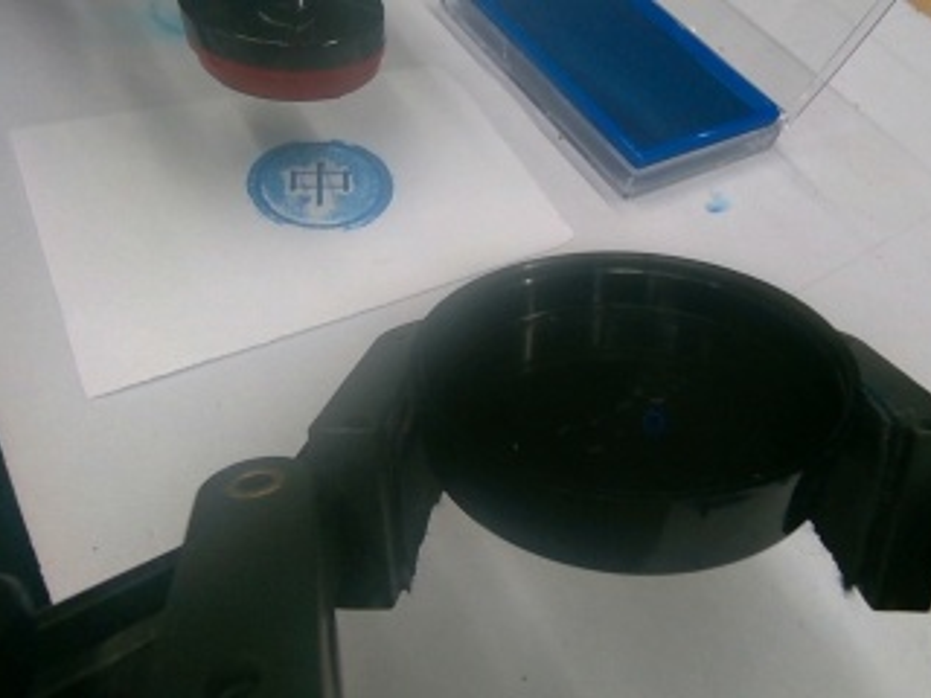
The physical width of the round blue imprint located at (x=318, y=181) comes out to 4.4 centimetres.
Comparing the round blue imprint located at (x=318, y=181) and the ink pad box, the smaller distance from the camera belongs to the round blue imprint.
